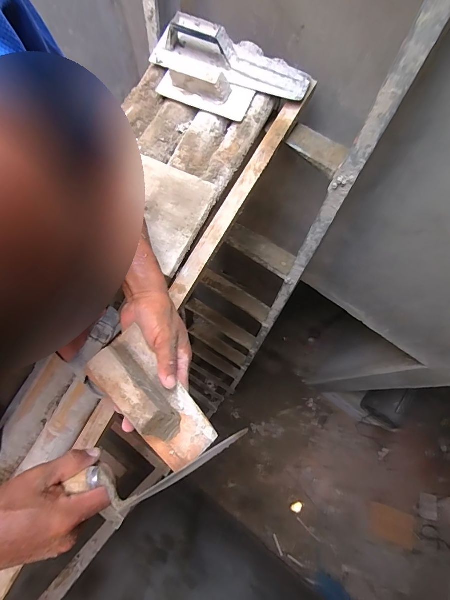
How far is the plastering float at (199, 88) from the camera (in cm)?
57.2
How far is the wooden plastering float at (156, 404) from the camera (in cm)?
33.6
